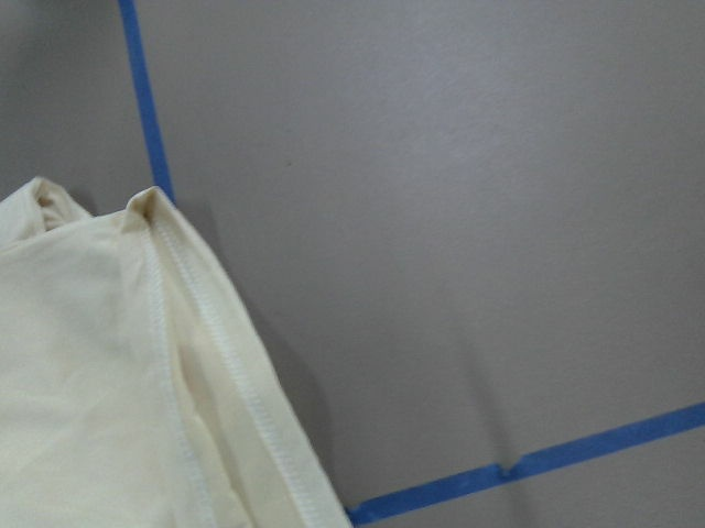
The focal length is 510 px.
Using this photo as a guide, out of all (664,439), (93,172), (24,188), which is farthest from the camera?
(93,172)

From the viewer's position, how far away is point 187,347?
0.813ft

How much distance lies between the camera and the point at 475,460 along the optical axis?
23.8 cm

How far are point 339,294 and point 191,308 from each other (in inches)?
2.94

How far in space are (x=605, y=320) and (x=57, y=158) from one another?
1.024 ft

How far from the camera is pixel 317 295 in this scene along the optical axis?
26.4cm

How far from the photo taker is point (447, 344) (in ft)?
0.829

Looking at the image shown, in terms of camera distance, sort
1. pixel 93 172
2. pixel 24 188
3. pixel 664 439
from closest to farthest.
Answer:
pixel 664 439
pixel 24 188
pixel 93 172

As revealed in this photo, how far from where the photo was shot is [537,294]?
0.255 metres

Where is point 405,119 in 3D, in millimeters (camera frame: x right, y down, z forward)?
(29, -80, 284)

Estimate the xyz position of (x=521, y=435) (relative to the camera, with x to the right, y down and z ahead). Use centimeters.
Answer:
(7.9, 8.1, 24.0)

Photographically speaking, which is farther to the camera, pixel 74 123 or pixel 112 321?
pixel 74 123

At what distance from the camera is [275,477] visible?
235mm

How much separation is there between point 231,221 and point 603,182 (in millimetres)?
198

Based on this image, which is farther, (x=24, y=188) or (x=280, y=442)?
(x=24, y=188)

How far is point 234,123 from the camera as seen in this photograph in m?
0.292

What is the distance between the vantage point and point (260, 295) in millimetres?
266

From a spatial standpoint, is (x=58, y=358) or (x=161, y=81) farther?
(x=161, y=81)

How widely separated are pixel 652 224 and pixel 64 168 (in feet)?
1.061

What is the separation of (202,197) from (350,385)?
0.430 ft

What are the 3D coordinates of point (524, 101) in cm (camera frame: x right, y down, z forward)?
(9.4, -8.9, 28.1)

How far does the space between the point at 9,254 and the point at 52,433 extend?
0.094m

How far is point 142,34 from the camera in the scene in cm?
31.2
